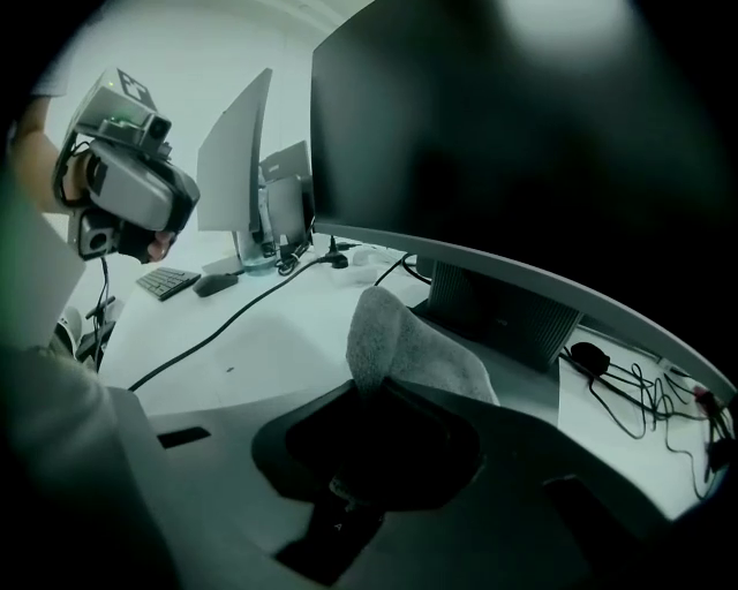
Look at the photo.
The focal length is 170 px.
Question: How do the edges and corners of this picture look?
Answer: Dark, with a curved fisheye look

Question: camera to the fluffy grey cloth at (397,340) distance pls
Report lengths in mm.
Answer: 113

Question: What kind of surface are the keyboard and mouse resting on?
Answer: They are resting on a white desktop.

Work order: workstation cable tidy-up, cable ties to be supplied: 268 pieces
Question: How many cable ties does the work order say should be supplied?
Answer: The work order says 268 pieces should be supplied.

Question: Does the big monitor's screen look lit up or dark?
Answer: Dark

